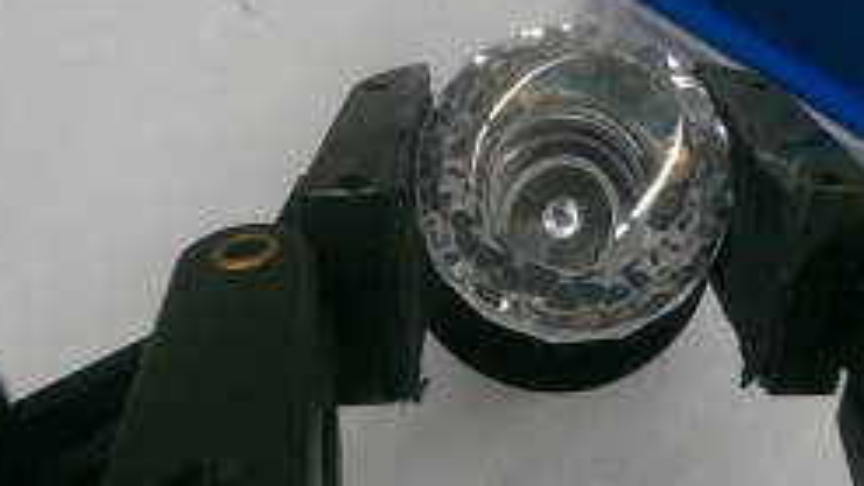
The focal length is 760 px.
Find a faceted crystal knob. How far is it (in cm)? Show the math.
Position in the image: (575, 187)
Edge pixels: (573, 26), (573, 340)
Span in the image = 340 - 26 = 314 px
Actual span: about 4.1 cm
Depth = focal length * actual span / span in the image = 760 * 4.1 / 314 = 9.9 cm
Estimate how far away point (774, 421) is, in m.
0.163
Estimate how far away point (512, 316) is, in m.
0.092
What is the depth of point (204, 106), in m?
0.190
